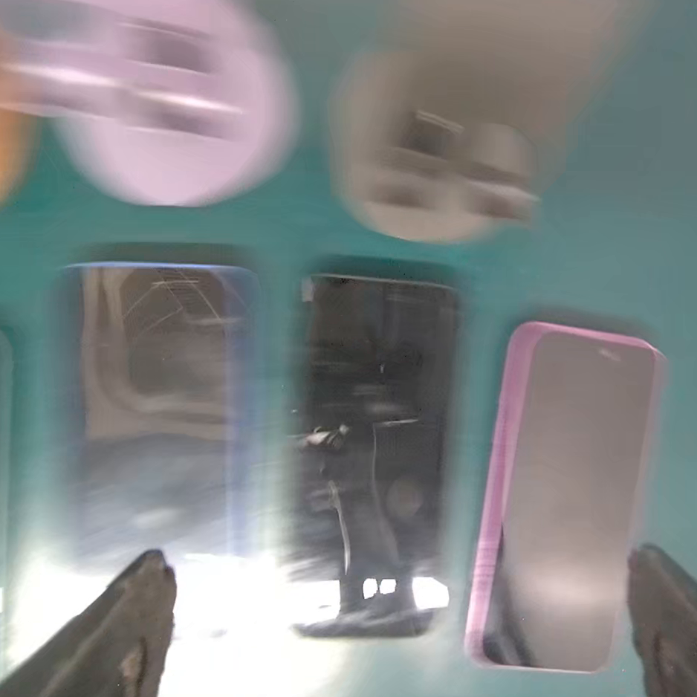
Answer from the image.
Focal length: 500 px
the pink-cased phone at 565,495 width across (meters) = 0.08
distance camera to the pink-cased phone at 565,495 (meters) = 0.24
